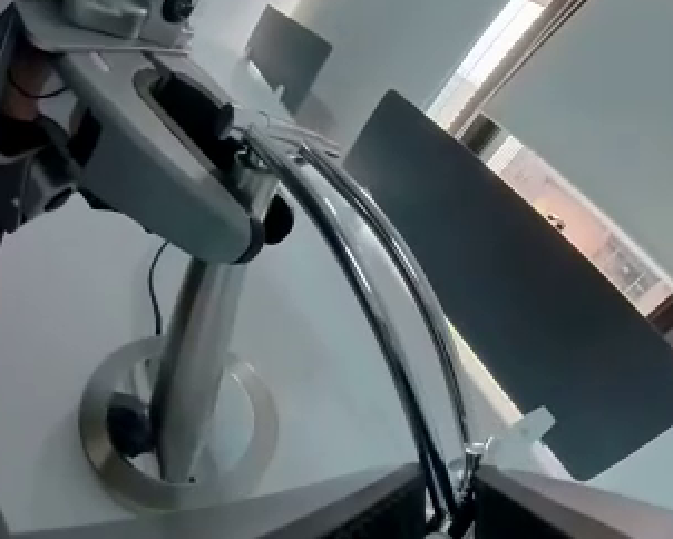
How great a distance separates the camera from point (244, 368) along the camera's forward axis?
0.321 metres

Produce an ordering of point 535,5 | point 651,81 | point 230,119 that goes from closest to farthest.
1. point 230,119
2. point 651,81
3. point 535,5

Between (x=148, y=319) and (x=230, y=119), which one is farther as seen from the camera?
(x=148, y=319)

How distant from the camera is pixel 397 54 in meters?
1.019

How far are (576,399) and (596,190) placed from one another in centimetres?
48.8

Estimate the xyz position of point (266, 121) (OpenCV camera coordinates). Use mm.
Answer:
(-29, -57, 134)

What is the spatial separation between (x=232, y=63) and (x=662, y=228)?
156.4 cm

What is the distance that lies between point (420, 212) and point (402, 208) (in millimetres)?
49

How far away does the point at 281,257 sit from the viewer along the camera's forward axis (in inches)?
21.06

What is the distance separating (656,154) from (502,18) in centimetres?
57.1

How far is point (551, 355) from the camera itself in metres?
0.400

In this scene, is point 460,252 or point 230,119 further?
point 460,252

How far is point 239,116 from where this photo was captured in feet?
0.412

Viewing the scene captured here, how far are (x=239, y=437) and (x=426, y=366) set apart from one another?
30.6 cm

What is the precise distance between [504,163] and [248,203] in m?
0.913

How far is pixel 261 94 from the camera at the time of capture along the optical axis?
1.139m

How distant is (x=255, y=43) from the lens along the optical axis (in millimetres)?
1435

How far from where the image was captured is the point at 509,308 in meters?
0.462

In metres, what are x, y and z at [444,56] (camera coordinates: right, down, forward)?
(0.270, -0.628, 0.876)

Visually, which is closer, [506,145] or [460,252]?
[460,252]

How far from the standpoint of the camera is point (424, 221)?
613 millimetres

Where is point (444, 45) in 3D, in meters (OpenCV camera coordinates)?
(0.269, -0.668, 0.877)

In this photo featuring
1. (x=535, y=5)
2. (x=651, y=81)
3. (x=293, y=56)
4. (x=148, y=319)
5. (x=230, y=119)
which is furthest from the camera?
(x=293, y=56)
